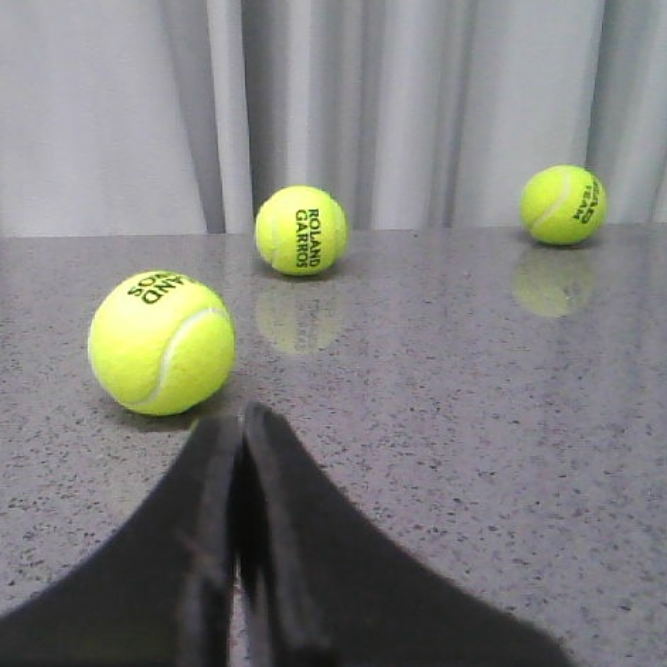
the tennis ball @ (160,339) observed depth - 30.1 cm.
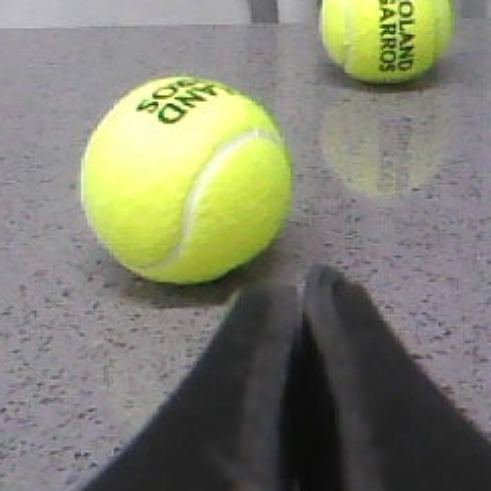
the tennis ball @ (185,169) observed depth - 30.1 cm.
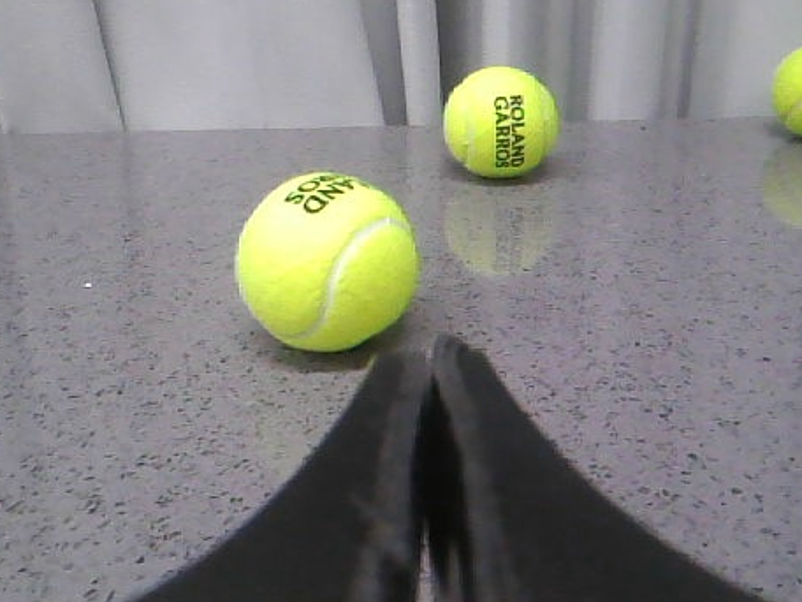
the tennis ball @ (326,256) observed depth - 30.2 cm.
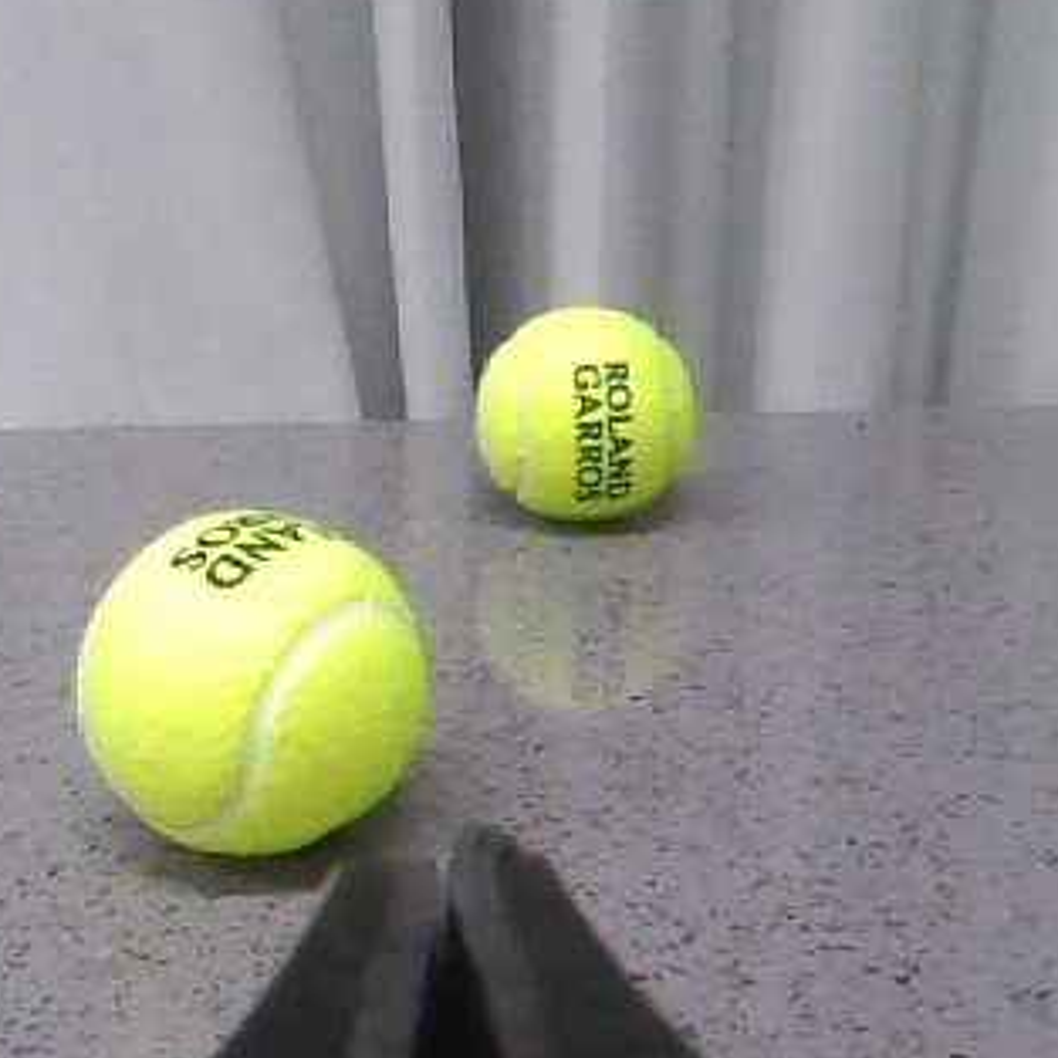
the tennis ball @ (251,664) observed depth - 30.1 cm.
